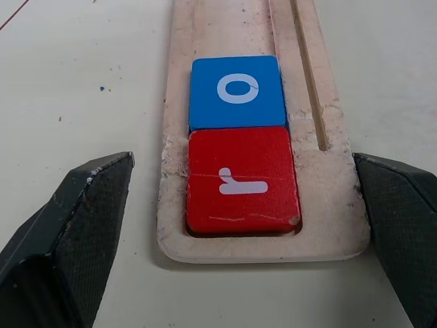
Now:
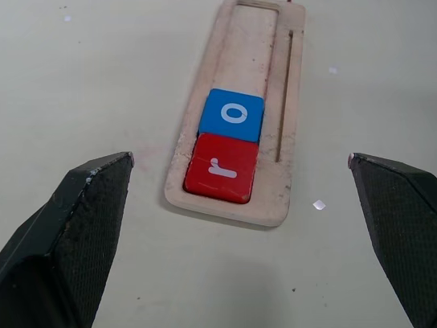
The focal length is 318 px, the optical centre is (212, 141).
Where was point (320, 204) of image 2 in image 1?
out of view
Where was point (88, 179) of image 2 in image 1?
on the gripper
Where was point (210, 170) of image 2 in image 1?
moved
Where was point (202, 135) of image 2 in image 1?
moved
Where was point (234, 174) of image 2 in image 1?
moved
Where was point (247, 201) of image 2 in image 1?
moved
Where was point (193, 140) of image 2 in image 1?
moved
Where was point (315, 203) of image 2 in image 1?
out of view
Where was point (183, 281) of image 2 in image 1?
out of view
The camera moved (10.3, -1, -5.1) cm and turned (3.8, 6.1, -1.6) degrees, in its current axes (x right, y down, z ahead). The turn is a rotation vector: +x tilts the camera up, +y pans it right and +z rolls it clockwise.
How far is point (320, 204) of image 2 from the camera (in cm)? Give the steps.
Same point in image 1: out of view, so can't triangulate
Depth ≈ 15.0 cm
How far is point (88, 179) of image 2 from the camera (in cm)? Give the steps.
Same point in image 1: it moves with the camera, so can't triangulate
Depth ≈ 7.3 cm
